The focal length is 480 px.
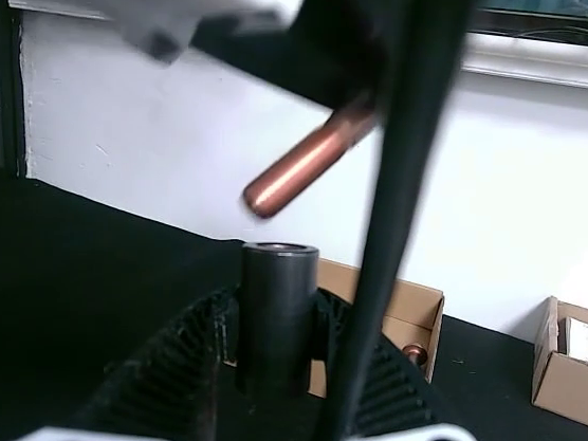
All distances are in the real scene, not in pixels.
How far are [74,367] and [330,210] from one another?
0.951ft

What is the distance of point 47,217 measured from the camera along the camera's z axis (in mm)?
594

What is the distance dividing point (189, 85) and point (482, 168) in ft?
1.087

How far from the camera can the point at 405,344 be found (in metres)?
0.431

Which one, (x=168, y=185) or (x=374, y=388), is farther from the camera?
(x=168, y=185)

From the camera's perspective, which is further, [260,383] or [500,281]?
[500,281]

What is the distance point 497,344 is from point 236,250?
0.302m

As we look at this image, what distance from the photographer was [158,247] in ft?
1.816

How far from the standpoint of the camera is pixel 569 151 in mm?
413

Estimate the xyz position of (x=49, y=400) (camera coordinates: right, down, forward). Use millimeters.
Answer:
(-160, 118, 313)

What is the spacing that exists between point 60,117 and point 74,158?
55 millimetres

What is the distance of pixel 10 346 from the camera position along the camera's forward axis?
0.358 m

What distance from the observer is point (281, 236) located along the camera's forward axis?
55.6 centimetres

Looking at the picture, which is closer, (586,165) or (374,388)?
(374,388)

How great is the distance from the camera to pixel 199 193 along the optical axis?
0.587m

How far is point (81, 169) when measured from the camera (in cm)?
65.7

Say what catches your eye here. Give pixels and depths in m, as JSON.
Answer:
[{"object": "upright black sleeve", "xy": [280, 268], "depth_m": 0.108}]

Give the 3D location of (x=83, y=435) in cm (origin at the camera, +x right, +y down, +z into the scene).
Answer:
(-3.2, 3.3, 7.4)
